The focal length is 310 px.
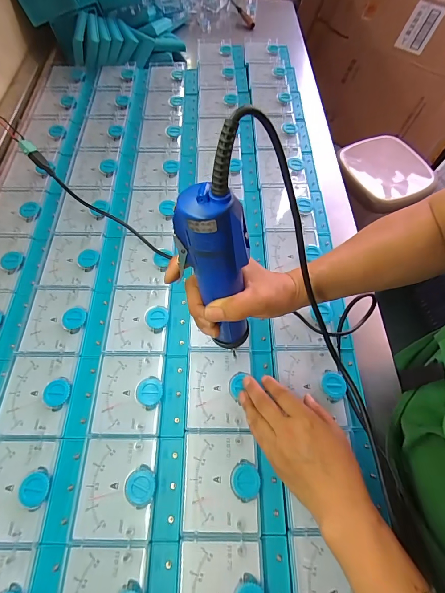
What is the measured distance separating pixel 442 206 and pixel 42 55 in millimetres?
873

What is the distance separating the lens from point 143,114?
61.7cm

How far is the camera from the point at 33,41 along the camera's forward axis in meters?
0.656

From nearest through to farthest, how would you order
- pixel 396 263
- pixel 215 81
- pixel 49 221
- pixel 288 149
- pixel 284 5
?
pixel 396 263, pixel 49 221, pixel 288 149, pixel 215 81, pixel 284 5

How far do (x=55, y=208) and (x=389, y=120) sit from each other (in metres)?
1.704

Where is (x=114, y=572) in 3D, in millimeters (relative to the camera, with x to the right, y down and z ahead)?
(-108, 271, 333)

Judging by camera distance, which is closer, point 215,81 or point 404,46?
point 215,81

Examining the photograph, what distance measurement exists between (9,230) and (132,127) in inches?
12.26

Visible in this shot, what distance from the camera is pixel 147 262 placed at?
48.0cm

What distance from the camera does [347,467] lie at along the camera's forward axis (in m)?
0.312

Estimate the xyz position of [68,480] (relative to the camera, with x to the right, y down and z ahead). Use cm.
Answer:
(-17.5, 20.5, 36.9)

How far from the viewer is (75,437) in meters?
0.385

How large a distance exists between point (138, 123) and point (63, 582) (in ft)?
2.303

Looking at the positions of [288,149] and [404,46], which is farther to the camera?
[404,46]

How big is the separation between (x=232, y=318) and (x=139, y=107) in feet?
1.906

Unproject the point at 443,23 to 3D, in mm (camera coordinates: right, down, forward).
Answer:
(978, -1215, 1318)

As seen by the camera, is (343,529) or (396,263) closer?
(343,529)

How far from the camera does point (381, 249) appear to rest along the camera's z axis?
0.330 m

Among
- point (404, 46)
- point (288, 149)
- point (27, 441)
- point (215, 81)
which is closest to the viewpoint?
point (27, 441)

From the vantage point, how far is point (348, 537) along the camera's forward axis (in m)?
0.281

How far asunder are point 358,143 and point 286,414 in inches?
41.34

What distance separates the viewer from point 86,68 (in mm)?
673

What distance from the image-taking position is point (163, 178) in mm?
544
